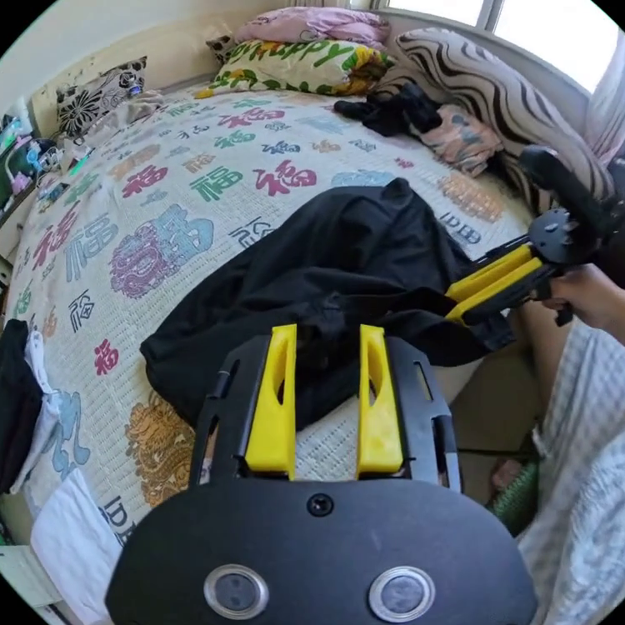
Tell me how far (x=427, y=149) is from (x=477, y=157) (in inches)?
7.06

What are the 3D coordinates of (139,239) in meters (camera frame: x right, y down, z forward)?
(-0.366, -0.155, 0.410)

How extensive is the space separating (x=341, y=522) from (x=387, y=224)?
40.8cm

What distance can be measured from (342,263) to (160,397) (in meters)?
0.344

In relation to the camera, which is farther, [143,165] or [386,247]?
[143,165]

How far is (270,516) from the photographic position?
42 mm

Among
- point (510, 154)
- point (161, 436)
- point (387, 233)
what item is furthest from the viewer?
point (510, 154)

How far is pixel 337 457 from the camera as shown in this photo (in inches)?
10.06

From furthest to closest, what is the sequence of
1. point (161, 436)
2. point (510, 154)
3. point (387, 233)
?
1. point (510, 154)
2. point (387, 233)
3. point (161, 436)

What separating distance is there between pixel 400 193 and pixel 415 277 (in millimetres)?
202

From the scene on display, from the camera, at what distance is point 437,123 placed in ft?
1.986

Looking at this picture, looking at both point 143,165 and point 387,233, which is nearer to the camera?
point 387,233

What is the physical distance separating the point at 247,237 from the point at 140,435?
37.0cm

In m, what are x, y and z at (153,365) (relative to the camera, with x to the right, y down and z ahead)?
(-0.218, 0.069, 0.276)

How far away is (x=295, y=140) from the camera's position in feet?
1.940

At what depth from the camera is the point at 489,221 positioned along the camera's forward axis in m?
0.484

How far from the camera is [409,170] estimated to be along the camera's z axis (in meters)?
0.551

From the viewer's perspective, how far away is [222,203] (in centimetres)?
45.1

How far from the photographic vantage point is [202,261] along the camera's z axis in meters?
0.383

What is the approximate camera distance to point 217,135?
24.56 inches

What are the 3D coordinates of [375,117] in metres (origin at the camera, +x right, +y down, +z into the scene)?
(0.216, -0.719, 0.670)

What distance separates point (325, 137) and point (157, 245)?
22.44 inches
